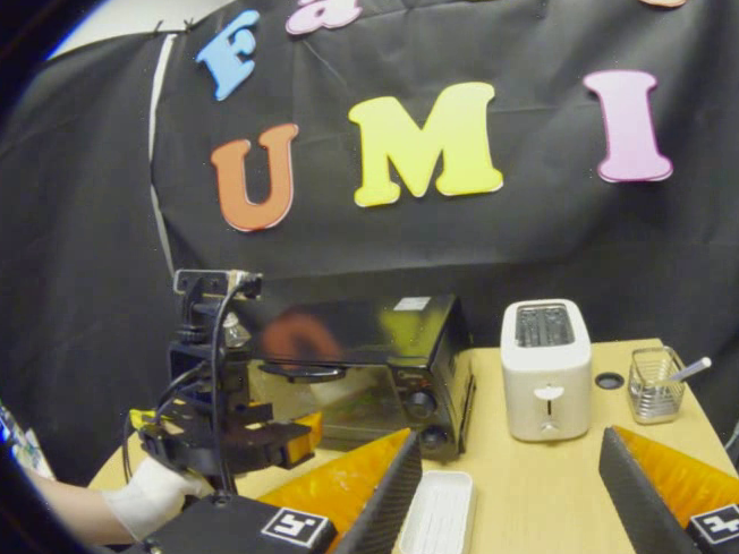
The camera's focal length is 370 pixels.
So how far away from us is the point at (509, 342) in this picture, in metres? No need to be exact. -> 0.45 m
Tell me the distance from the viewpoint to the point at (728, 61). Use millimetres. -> 374 mm
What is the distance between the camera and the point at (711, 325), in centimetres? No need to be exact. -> 57 cm
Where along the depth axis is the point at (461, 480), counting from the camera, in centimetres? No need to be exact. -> 38 cm
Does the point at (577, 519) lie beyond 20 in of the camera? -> no
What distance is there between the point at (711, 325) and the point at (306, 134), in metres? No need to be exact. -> 1.17 m
